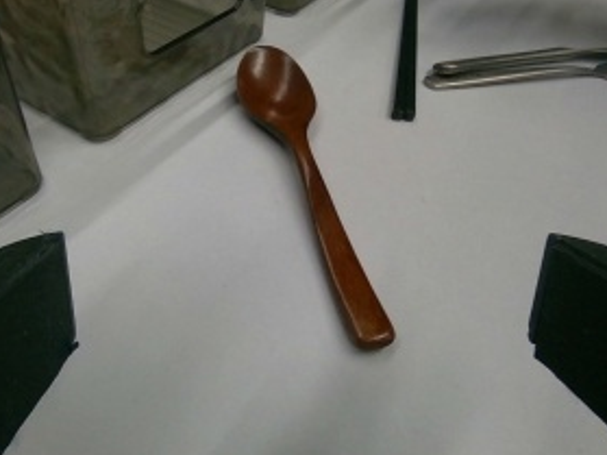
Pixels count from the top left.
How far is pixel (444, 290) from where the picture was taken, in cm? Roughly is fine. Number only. 20
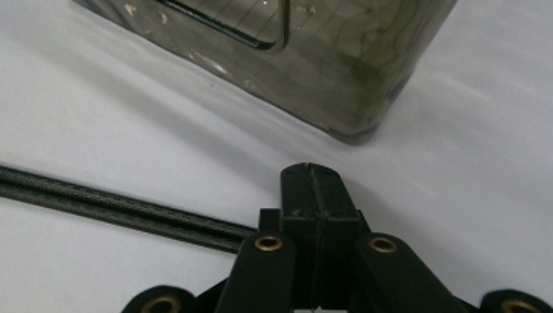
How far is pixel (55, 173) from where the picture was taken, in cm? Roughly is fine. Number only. 11
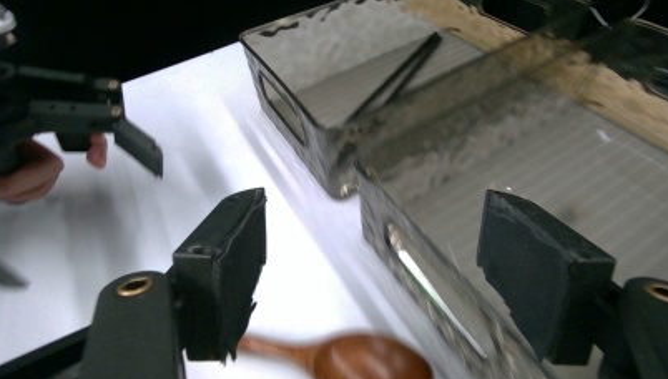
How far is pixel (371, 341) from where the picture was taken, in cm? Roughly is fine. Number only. 20
